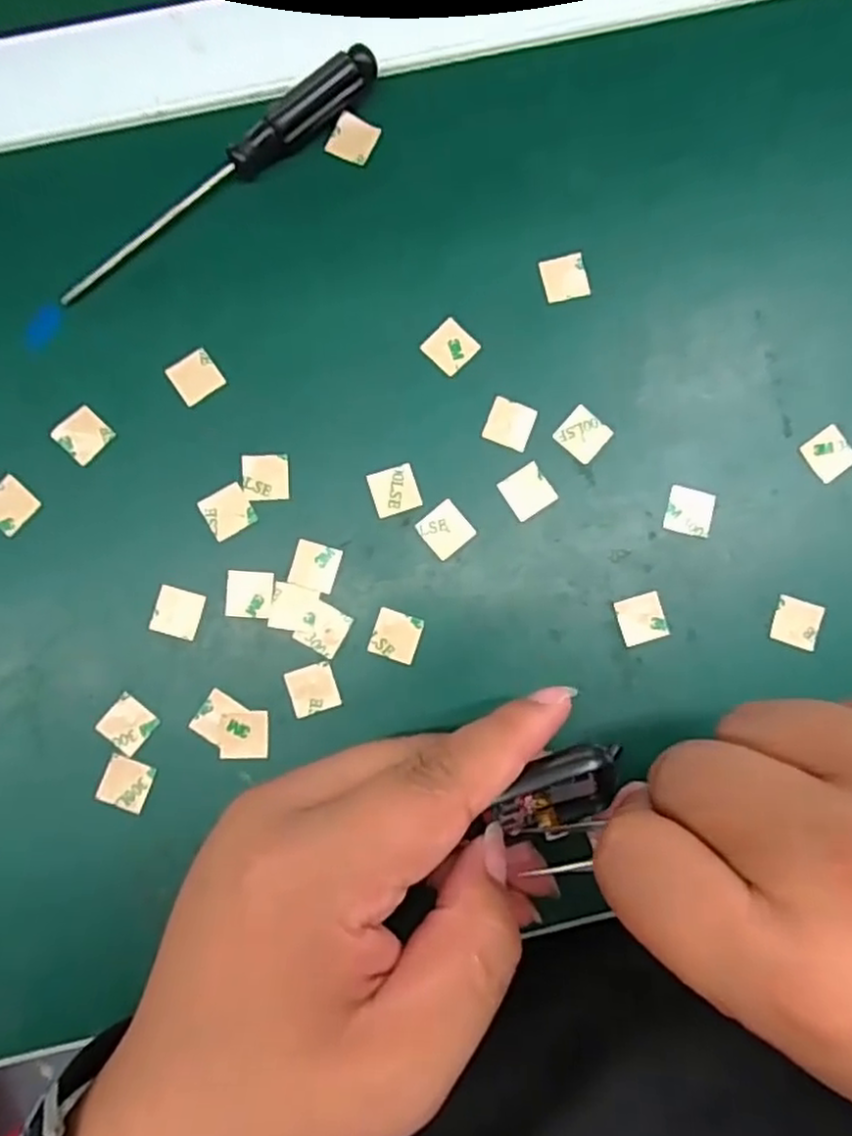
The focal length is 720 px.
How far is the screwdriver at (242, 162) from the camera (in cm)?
24.4
